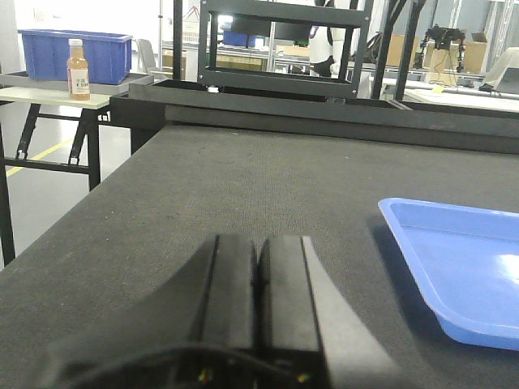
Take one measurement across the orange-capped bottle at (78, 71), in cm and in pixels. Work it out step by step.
Actual span: about 19.4 cm
Edge pixels: (77, 39), (79, 99)
Span in pixels = sqrt((79 - 77)^2 + (99 - 39)^2) = 60 px
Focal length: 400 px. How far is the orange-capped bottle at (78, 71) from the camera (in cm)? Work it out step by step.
Depth = focal length * actual span / span in pixels = 400 * 19.4 / 60 = 129.3 cm
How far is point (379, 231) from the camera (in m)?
0.52
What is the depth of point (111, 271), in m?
0.38
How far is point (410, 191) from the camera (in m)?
0.68
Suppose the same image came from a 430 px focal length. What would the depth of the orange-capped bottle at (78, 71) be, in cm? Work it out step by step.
Depth = focal length * actual span / span in pixels = 430 * 19.4 / 60 = 139.0 cm
